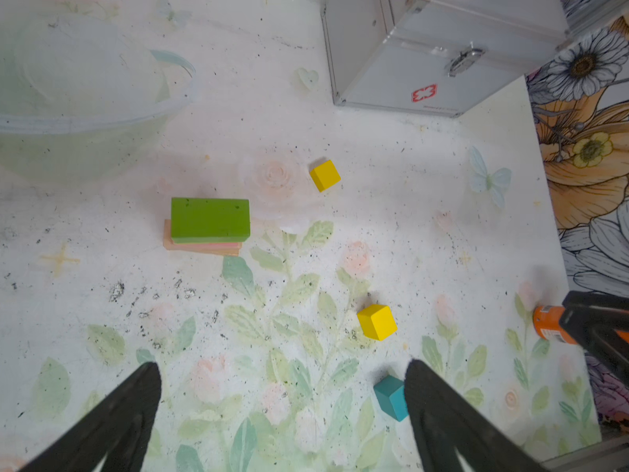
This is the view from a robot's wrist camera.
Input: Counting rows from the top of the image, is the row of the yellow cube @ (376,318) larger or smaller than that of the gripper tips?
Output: Smaller.
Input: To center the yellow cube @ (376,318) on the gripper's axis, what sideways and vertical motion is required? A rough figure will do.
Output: Right by 5 inches, then down by 6 inches.
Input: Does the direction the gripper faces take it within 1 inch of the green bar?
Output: No.
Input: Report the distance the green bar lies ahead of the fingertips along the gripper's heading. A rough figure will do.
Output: 5 inches.
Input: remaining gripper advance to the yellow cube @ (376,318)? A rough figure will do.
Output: 7 inches.
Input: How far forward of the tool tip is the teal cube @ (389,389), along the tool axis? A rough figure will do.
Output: 6 inches.
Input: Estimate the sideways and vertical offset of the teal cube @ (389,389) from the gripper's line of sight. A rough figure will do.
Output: Right by 5 inches, then down by 9 inches.
